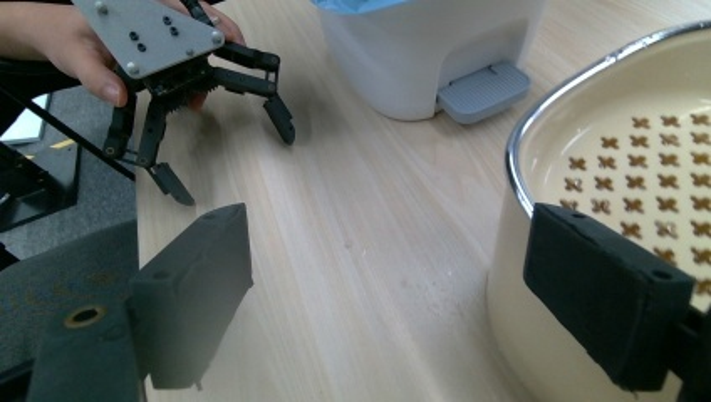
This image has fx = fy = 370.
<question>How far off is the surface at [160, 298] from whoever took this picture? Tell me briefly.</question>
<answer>It's roughly 6.3 cm from the lens.</answer>
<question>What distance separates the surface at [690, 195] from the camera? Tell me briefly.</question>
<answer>The surface at [690, 195] sits about 13.5 cm away.</answer>
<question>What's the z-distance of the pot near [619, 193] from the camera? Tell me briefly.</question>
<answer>That's 14.0 cm.</answer>
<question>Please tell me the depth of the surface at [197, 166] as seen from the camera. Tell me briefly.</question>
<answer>The surface at [197, 166] sits about 32.1 cm away.</answer>
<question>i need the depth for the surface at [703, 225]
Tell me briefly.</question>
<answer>It's roughly 12.9 cm from the lens.</answer>
